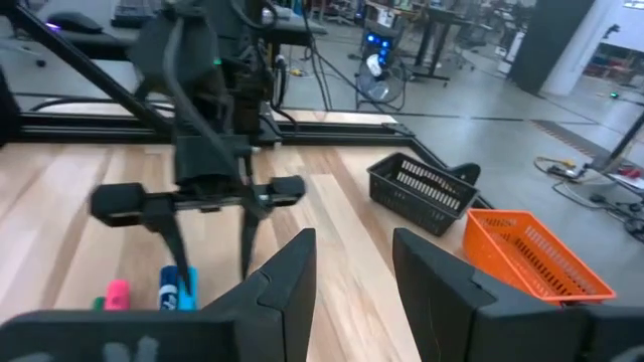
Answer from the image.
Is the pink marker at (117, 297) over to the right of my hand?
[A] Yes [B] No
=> B
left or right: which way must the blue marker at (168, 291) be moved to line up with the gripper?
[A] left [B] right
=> B
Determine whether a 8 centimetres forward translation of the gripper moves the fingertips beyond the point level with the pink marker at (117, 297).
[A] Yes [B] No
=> B
